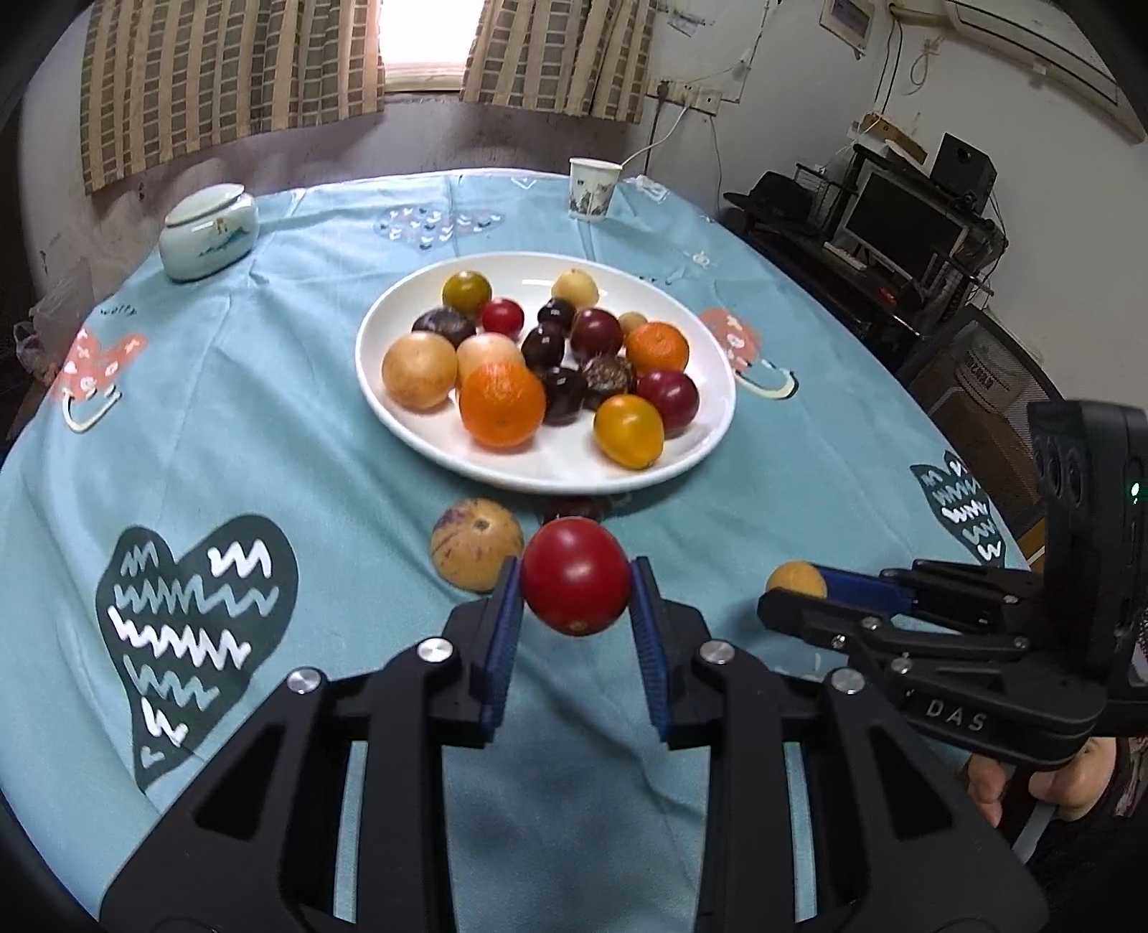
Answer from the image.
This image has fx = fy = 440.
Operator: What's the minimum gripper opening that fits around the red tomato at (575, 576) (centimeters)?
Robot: Probably around 2.9 cm.
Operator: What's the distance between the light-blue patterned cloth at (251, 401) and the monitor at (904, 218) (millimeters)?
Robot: My estimate is 1688 mm.
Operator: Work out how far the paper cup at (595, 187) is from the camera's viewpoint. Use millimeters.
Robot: About 510 mm.
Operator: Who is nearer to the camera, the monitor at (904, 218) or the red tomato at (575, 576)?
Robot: The red tomato is closer.
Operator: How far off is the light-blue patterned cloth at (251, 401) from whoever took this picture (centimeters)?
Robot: The depth is 24.1 cm.
